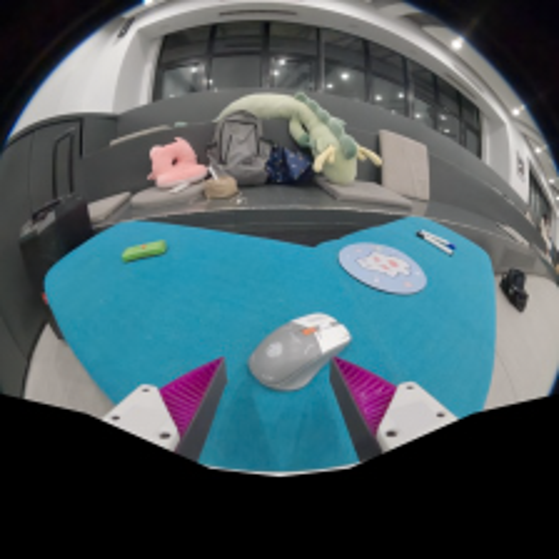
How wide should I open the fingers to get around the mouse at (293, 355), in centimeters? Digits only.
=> 6.3
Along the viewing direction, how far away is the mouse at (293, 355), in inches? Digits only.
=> 8.3
